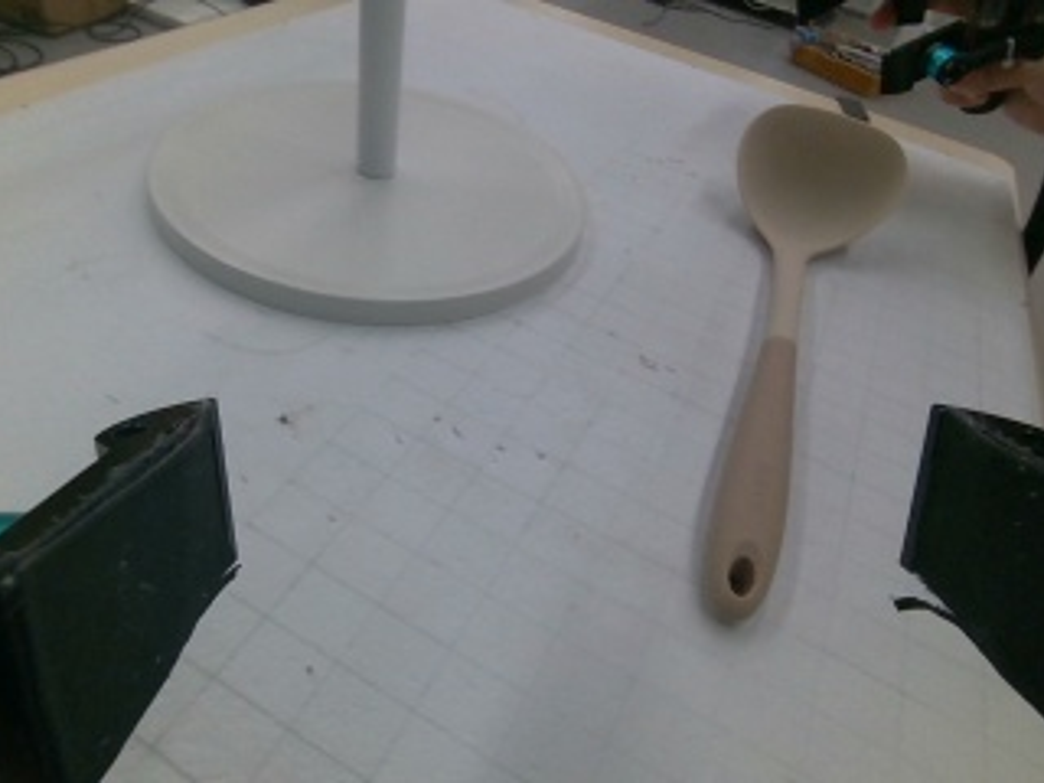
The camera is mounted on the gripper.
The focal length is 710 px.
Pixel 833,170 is 4 cm above the tabletop.
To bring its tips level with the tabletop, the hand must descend 10 cm.
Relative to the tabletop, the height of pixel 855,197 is 3 cm.
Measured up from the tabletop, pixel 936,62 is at 9 cm.
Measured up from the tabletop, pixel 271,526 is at 0 cm.
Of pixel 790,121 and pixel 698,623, pixel 790,121 is higher.
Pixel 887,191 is 4 cm above the tabletop.
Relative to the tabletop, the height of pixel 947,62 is 9 cm.
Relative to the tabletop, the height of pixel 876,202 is 3 cm.
